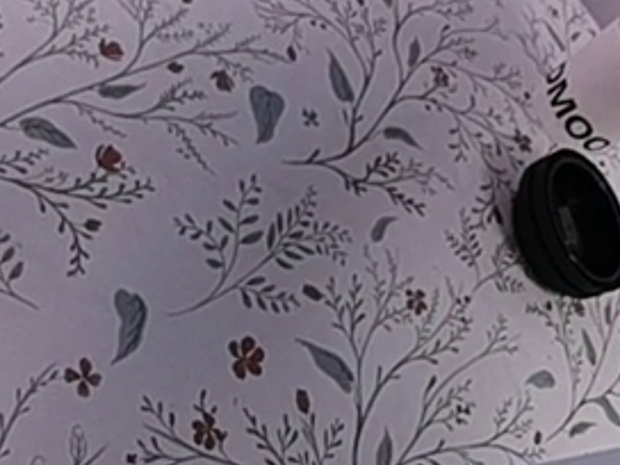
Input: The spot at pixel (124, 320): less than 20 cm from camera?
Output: no
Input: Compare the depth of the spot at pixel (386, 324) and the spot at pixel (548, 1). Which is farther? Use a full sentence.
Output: Between the spot at pixel (386, 324) and the spot at pixel (548, 1), the object deeper in the scene is the spot at pixel (548, 1).
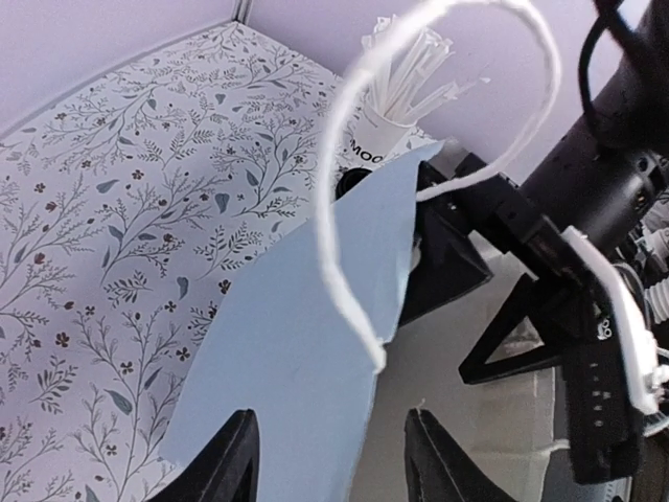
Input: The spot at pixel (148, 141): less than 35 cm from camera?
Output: no
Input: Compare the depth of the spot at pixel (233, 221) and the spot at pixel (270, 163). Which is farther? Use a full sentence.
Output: Between the spot at pixel (233, 221) and the spot at pixel (270, 163), the object deeper in the scene is the spot at pixel (270, 163).
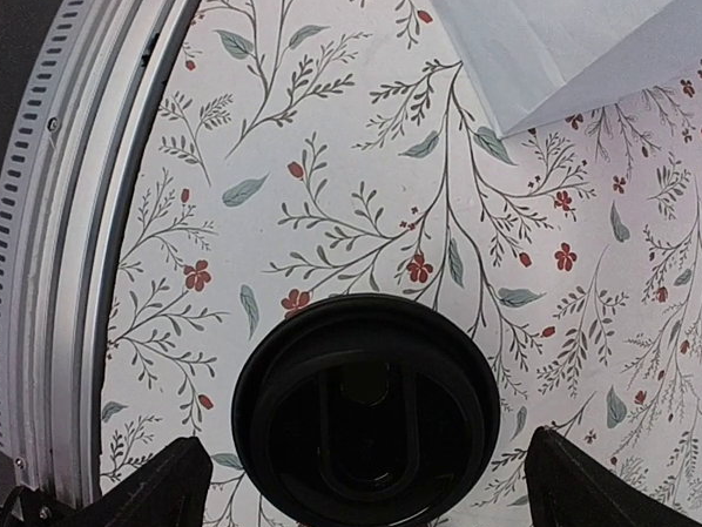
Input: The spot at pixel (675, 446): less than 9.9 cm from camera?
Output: no
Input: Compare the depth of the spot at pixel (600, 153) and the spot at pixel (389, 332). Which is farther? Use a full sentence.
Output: Between the spot at pixel (600, 153) and the spot at pixel (389, 332), the object deeper in the scene is the spot at pixel (600, 153).
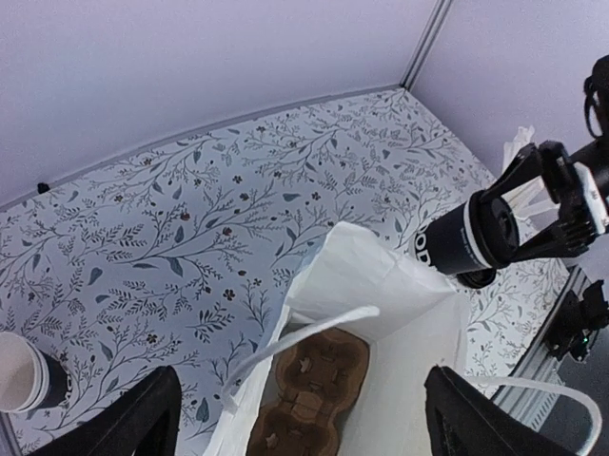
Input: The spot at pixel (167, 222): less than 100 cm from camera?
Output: yes
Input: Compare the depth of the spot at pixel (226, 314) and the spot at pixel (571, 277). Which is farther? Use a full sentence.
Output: Between the spot at pixel (226, 314) and the spot at pixel (571, 277), the object deeper in the scene is the spot at pixel (571, 277).
